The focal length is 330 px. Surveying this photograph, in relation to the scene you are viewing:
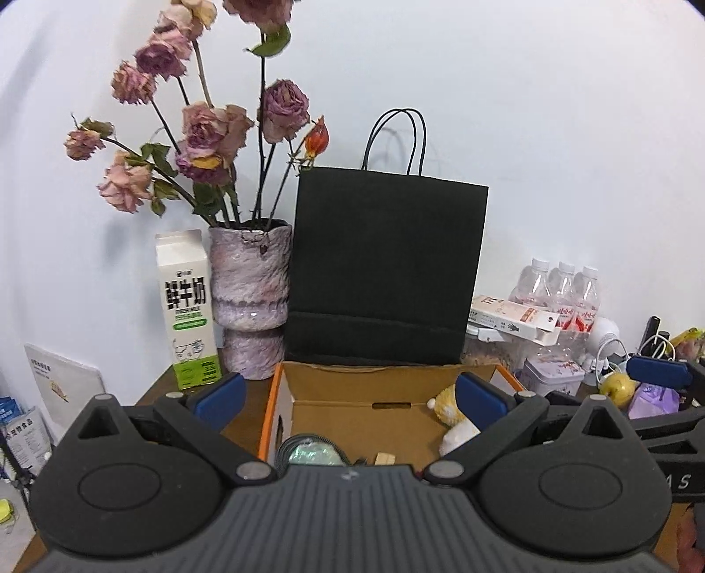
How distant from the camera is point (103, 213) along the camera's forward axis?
53.9 centimetres

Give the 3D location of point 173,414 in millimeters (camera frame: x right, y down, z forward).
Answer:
(-50, 34, 79)

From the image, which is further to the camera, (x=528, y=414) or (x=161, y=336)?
(x=161, y=336)

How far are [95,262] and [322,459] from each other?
659 mm

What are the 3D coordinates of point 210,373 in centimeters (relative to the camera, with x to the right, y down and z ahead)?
(-21.8, 12.4, 46.7)

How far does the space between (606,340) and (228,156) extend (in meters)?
0.69

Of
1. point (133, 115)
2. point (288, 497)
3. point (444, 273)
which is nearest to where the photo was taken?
point (288, 497)

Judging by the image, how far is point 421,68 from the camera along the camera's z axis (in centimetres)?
43.7

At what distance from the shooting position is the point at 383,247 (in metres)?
0.43

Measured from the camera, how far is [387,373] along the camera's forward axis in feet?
1.46

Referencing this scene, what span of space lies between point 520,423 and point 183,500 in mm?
82

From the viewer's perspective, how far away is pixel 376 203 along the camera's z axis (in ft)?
1.35

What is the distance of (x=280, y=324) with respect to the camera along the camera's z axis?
0.47 meters

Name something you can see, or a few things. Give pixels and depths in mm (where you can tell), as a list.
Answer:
- cardboard box [378,396]: 458 mm
- coiled cable [308,452]

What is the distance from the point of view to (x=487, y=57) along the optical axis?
0.42m

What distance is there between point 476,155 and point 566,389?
1.382ft

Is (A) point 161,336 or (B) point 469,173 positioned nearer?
(B) point 469,173

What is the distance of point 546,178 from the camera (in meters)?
0.48
